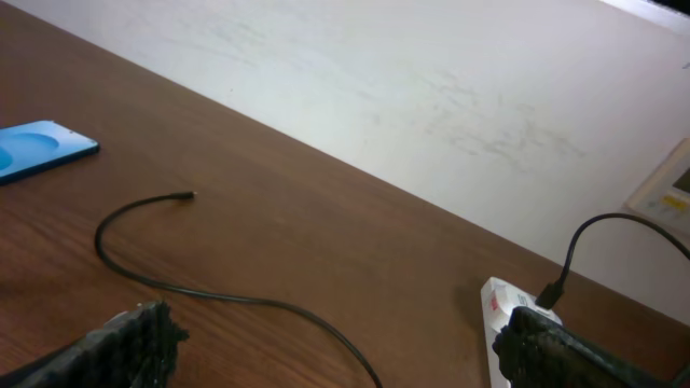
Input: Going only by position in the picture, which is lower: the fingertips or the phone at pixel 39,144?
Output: the fingertips
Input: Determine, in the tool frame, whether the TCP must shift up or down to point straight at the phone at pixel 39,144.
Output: down
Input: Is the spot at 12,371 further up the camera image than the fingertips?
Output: no
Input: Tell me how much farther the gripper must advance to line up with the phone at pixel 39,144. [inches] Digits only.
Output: 10.9
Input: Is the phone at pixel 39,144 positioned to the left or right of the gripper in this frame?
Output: left
